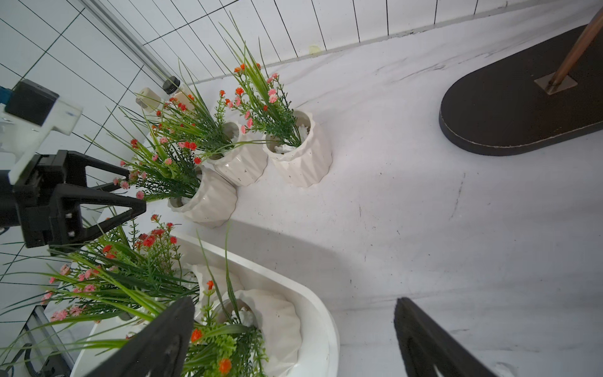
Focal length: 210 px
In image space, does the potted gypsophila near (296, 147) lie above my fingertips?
Yes.
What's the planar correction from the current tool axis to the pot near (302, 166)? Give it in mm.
It's 11 mm right and 21 mm down in the gripper's frame.
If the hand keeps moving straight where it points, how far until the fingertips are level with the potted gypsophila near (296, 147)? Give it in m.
0.229 m.
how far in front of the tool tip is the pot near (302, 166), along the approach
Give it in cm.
21.8 cm ahead.
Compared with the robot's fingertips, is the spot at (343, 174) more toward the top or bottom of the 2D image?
The spot at (343, 174) is closer to the top edge than the robot's fingertips.
